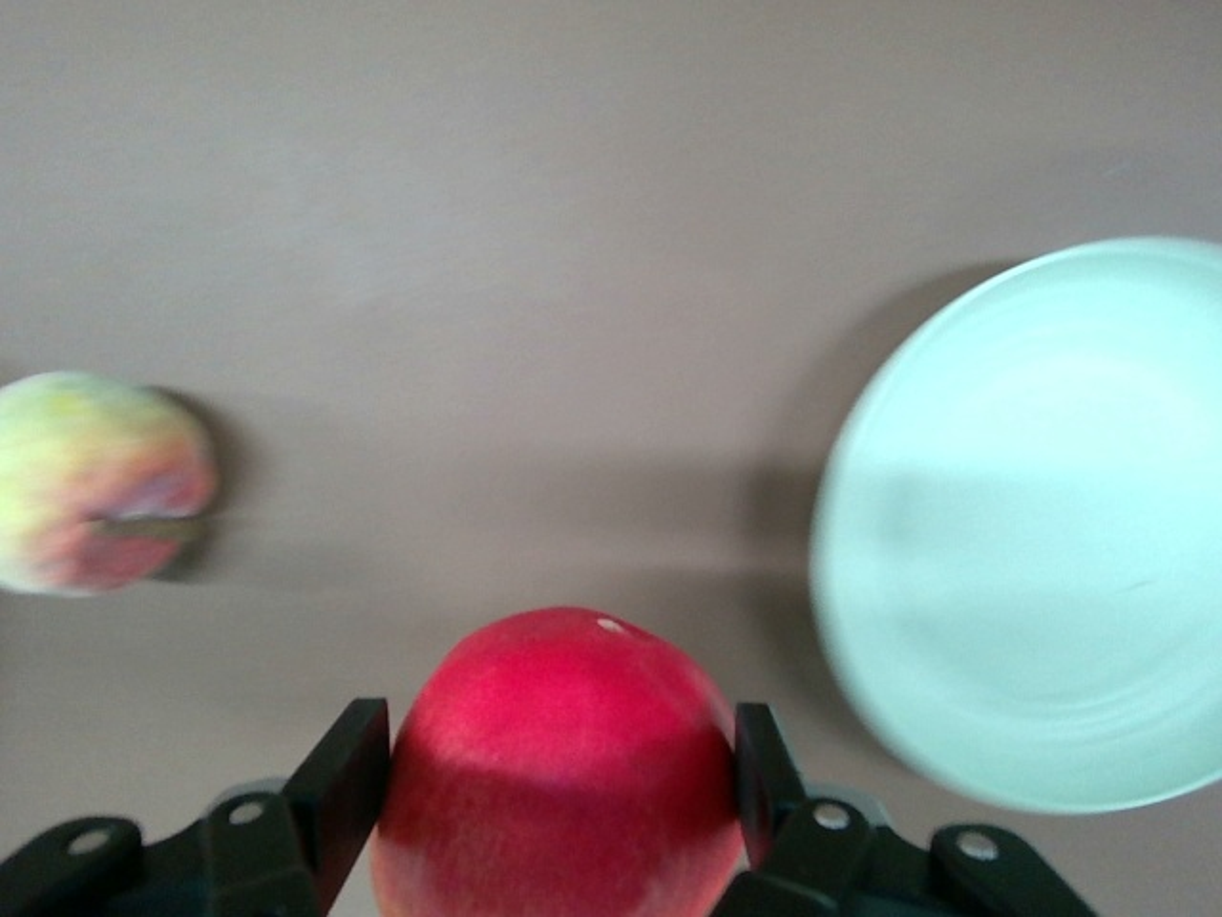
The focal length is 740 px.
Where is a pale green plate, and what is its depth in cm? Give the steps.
Pixel: (1041, 533)
Edge pixels: (1015, 266), (1015, 809)
Size in the image = 809 - 266 = 543 px
Real size ≈ 21.9 cm
Depth = focal length * real size / size in the image = 740 * 21.9 / 543 = 29.8 cm
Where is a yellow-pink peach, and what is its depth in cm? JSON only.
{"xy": [98, 484], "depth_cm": 23.8}
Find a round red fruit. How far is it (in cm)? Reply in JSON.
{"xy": [556, 690], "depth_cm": 13.9}
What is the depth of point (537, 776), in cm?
12.9
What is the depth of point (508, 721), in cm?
13.5
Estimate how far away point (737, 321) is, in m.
0.300
